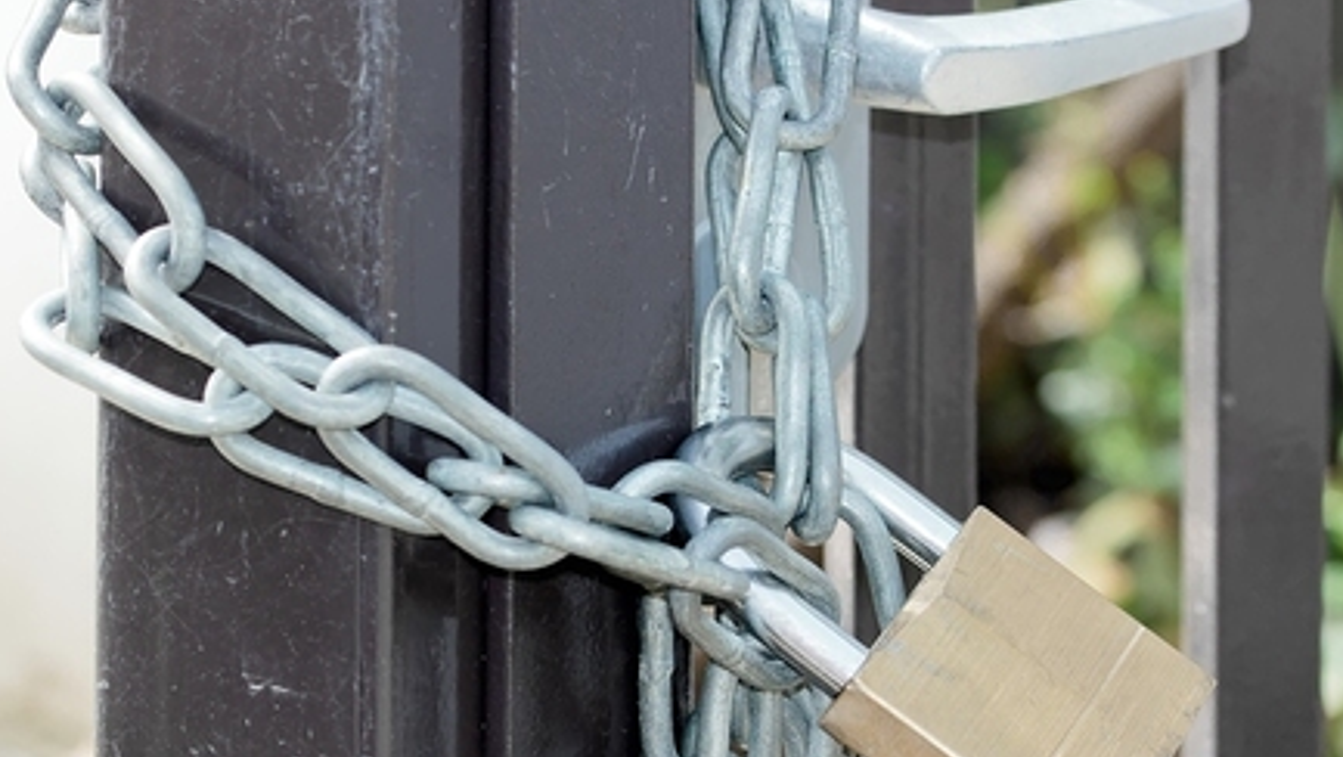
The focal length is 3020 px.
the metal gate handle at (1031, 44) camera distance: 0.699 meters
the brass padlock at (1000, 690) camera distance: 0.618 meters
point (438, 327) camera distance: 0.633 meters
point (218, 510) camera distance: 0.638 meters
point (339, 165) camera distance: 0.626 meters
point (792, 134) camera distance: 0.637 meters
